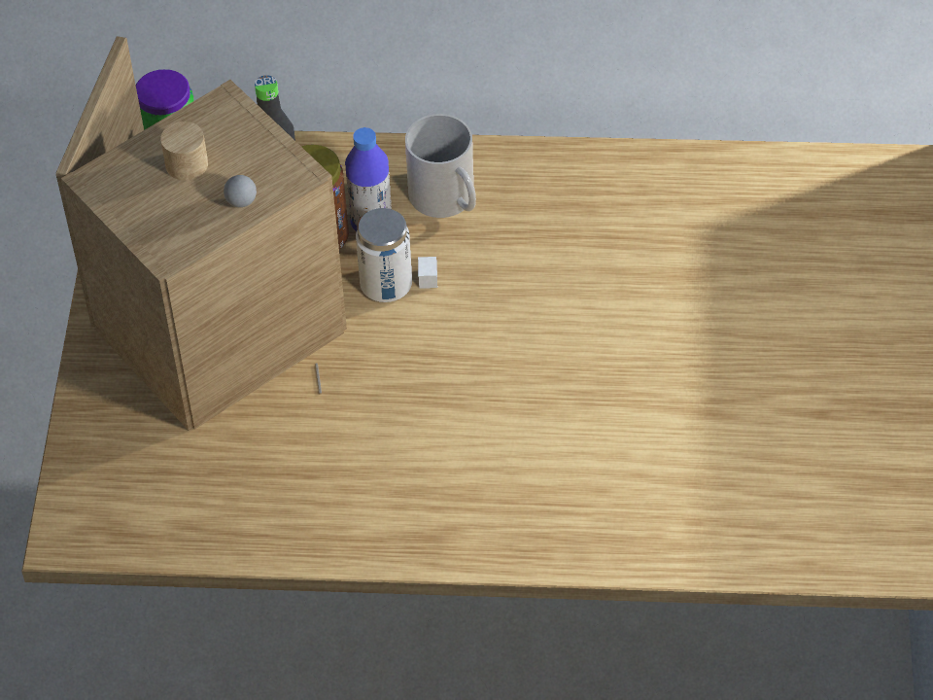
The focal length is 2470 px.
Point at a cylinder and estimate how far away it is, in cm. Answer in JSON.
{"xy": [184, 151], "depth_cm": 300.4}
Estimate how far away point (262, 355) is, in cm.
318.8
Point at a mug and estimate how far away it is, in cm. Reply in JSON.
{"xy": [440, 165], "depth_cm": 331.5}
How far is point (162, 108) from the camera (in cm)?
334.5
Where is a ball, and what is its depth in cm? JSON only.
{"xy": [239, 191], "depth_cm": 298.3}
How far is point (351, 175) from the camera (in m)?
3.296
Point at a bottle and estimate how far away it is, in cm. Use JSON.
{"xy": [366, 176], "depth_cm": 328.7}
